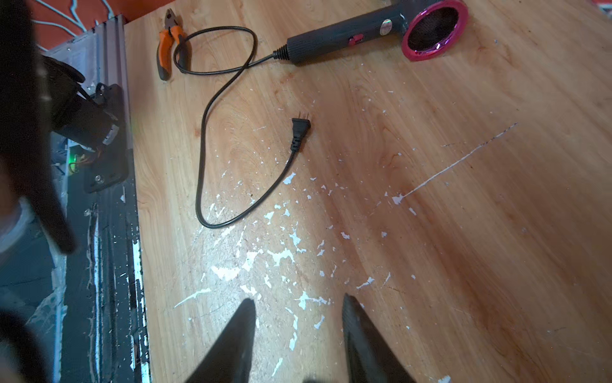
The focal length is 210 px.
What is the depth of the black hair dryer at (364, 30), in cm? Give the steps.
Physical size ≈ 21.7 cm
Opposite edges: (304, 32), (464, 29)
Apparent size = sqrt((464 - 304)^2 + (32 - 29)^2) = 160 px
Depth = focal length * physical size / apparent size = 210 * 21.7 / 160 = 28.5 cm
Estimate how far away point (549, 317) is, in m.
0.20
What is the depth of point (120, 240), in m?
0.31
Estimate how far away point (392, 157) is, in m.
0.28
